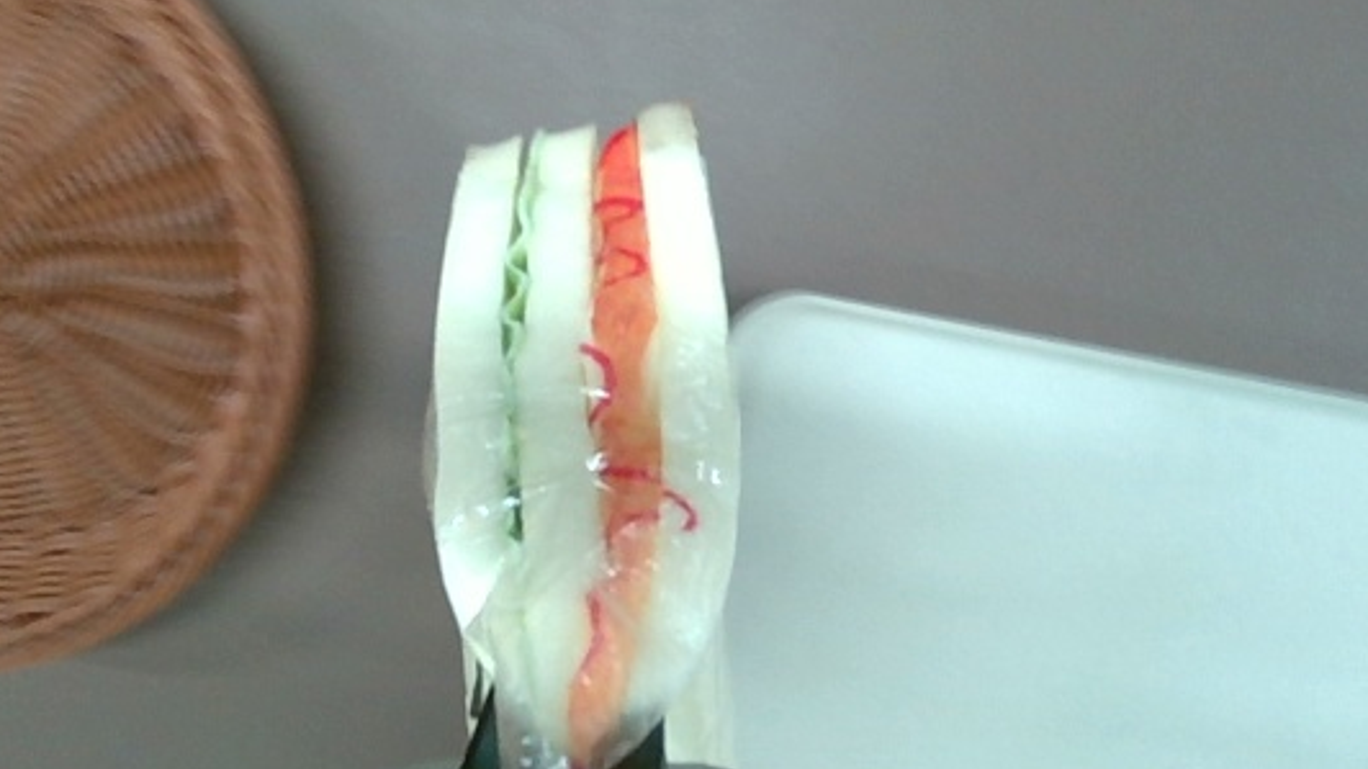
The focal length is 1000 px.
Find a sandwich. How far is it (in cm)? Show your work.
Position in the image: (587, 518)
Opposite edges: (438, 552), (734, 552)
Apparent span = 734 - 438 = 296 px
Real span ≈ 4.1 cm
Depth = focal length × real span / apparent span = 1000 × 4.1 / 296 = 13.9 cm
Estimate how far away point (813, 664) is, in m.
0.423
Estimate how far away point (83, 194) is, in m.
0.375
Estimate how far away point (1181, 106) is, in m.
0.382
